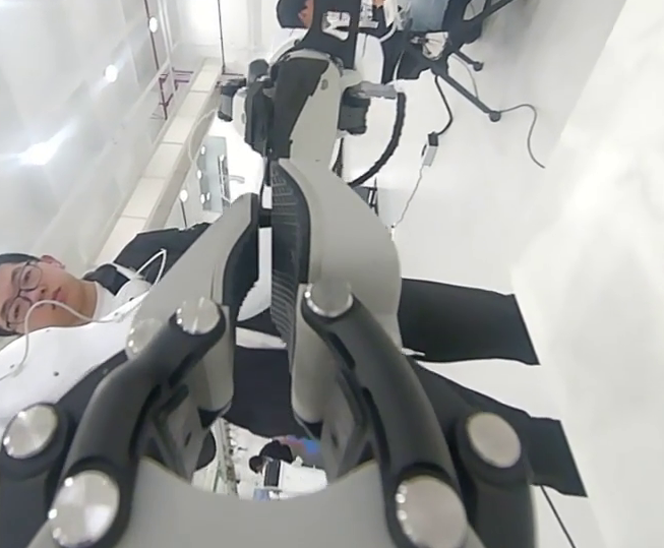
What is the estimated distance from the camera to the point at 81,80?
4.09m

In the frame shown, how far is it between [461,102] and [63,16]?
3781 mm

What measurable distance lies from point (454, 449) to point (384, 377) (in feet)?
0.04

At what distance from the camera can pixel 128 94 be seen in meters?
4.88

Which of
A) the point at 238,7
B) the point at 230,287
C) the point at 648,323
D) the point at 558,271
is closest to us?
the point at 230,287

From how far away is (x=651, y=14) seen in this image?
0.37 m

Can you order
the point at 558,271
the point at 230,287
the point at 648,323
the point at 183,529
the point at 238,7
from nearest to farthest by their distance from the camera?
the point at 183,529 < the point at 230,287 < the point at 648,323 < the point at 558,271 < the point at 238,7

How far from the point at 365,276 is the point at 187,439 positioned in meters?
0.05

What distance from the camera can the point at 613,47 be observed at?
415 millimetres

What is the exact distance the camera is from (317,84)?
0.20m

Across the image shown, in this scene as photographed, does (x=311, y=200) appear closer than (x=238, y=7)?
Yes

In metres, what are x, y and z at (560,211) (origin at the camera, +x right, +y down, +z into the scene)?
(0.224, -0.069, 0.494)

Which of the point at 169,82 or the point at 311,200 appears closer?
the point at 311,200

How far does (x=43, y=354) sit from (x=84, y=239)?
469.1 cm

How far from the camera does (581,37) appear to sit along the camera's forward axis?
5.496 ft

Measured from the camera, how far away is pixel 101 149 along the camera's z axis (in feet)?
15.06

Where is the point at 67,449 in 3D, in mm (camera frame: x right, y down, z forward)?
(-41, 26, 70)

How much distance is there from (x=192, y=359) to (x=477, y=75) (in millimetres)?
2963

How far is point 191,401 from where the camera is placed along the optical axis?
0.09 m

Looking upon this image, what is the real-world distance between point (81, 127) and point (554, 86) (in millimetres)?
4339

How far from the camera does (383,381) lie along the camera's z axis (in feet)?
0.26

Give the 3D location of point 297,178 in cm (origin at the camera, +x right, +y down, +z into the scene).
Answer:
(-1.0, -2.5, 11.2)

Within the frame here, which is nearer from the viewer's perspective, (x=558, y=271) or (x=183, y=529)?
(x=183, y=529)
